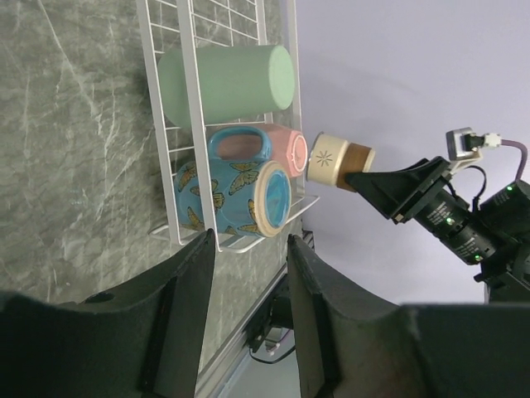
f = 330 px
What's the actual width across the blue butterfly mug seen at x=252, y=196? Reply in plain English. 8.7cm
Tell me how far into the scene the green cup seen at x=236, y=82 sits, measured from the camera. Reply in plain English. 30.8cm, roughly.
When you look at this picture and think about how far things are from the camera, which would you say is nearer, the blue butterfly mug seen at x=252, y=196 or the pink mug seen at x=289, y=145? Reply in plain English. Going with the blue butterfly mug.
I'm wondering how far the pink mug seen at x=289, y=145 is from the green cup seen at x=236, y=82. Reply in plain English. Roughly 10.9cm in a straight line.
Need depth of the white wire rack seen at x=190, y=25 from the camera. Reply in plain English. The camera is 29.3cm from the white wire rack seen at x=190, y=25.
